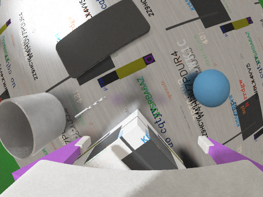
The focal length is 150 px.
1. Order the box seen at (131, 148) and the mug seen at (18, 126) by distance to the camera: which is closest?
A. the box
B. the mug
A. the box
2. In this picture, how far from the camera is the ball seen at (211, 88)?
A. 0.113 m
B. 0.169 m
B. 0.169 m
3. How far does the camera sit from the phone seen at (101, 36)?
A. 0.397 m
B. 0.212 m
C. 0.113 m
B. 0.212 m
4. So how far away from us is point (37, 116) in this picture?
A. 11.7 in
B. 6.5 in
B. 6.5 in
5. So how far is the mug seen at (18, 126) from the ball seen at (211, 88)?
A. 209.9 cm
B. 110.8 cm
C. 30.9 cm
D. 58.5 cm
C. 30.9 cm
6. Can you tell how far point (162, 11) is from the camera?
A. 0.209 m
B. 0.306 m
A. 0.209 m
